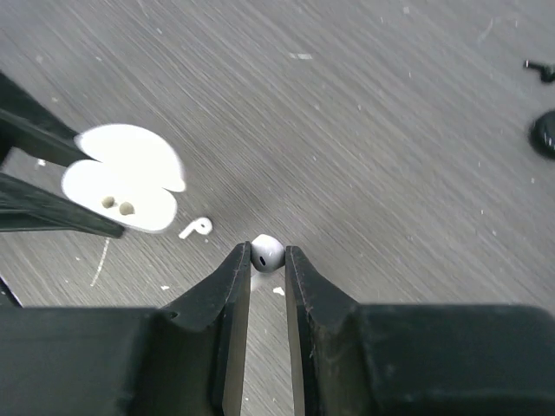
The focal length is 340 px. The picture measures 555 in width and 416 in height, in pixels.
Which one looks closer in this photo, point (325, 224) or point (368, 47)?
point (325, 224)

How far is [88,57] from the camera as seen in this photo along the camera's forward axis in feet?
1.219

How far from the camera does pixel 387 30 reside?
0.356 metres

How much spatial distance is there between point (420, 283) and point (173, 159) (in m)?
0.251

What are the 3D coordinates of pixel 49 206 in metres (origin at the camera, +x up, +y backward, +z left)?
(0.002, -0.145, 0.096)

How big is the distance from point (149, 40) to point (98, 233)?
291 millimetres

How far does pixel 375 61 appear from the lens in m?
0.350

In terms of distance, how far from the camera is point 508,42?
1.130 feet

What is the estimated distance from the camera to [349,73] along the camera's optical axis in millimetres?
349

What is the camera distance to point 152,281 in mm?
319

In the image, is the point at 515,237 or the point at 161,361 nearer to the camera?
the point at 161,361

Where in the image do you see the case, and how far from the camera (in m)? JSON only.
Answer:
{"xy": [121, 195], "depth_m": 0.149}

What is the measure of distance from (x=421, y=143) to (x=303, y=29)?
0.173m

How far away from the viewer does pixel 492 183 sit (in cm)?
31.8

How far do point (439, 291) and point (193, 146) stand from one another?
0.270 m

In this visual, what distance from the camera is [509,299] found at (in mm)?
297

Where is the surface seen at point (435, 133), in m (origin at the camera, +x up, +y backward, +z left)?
(0.076, -0.331, -0.159)

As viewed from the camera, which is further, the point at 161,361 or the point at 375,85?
the point at 375,85

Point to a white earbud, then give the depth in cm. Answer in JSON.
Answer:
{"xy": [267, 251], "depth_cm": 13.9}
